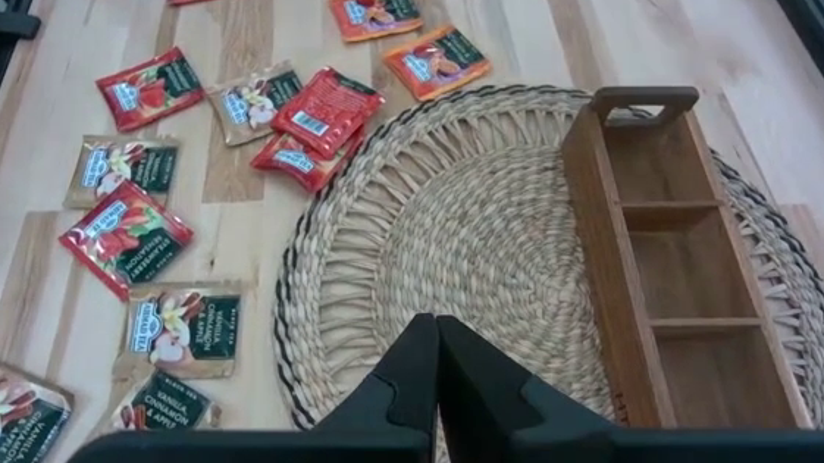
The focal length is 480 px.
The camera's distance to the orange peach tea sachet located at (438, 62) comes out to forty-two centimetres.
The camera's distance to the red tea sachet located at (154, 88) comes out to forty centimetres.
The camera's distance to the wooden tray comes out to thirty centimetres.
